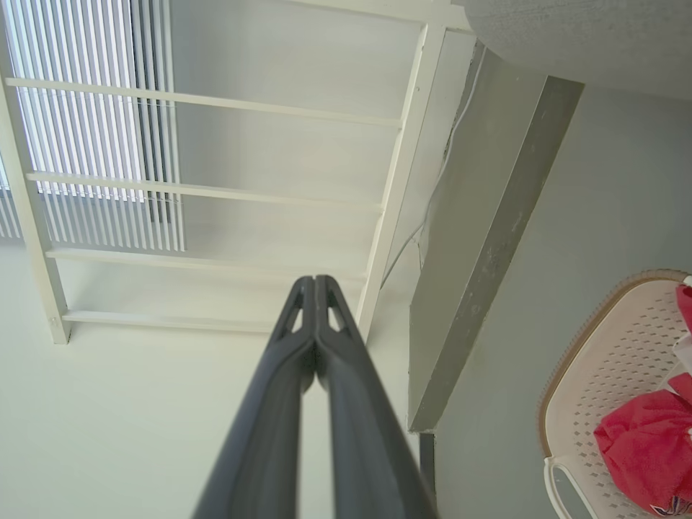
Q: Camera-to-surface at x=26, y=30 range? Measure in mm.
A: 645 mm.
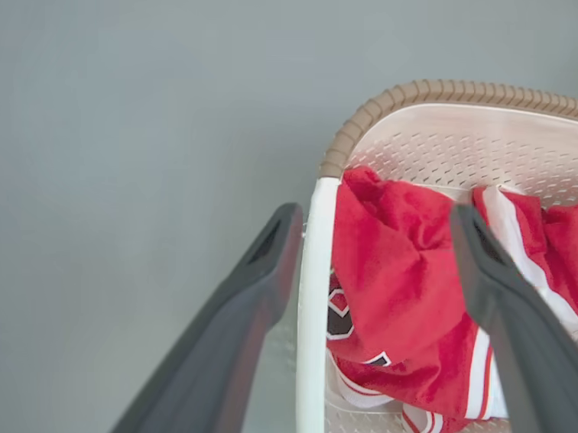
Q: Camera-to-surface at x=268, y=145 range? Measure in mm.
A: 245 mm.
